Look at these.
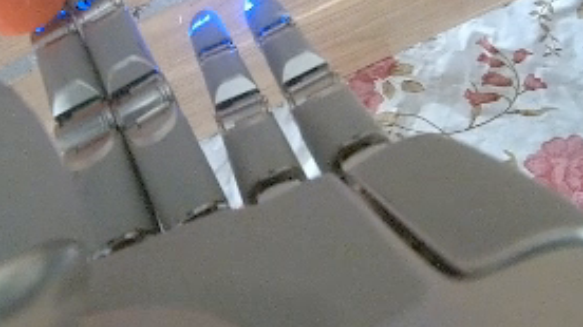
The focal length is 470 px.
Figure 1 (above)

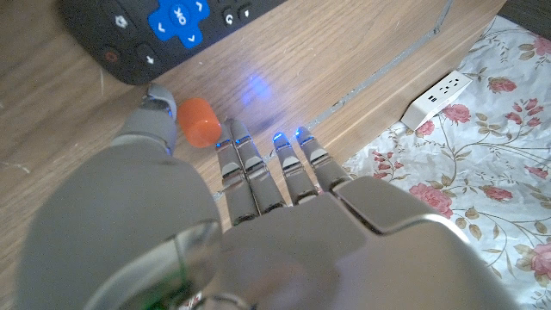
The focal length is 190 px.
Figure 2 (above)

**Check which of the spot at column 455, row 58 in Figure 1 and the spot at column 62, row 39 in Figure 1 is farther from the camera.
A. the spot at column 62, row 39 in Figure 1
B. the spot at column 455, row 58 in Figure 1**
B. the spot at column 455, row 58 in Figure 1

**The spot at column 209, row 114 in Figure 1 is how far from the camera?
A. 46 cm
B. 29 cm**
A. 46 cm

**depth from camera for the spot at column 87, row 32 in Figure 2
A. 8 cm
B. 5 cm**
A. 8 cm

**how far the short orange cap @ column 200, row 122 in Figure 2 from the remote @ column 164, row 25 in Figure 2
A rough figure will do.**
6 cm

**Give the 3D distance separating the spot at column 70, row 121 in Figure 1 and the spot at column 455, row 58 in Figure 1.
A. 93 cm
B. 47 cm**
B. 47 cm

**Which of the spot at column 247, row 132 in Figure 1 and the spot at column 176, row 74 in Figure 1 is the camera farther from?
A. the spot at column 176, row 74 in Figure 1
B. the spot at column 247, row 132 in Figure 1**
A. the spot at column 176, row 74 in Figure 1

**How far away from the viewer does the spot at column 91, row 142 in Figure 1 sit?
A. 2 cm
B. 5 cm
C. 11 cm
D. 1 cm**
C. 11 cm

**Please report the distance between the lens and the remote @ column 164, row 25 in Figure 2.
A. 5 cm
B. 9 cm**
B. 9 cm

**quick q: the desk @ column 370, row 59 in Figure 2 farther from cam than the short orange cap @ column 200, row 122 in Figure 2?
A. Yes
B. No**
A. Yes

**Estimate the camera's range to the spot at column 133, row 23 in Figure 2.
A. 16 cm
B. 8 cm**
B. 8 cm

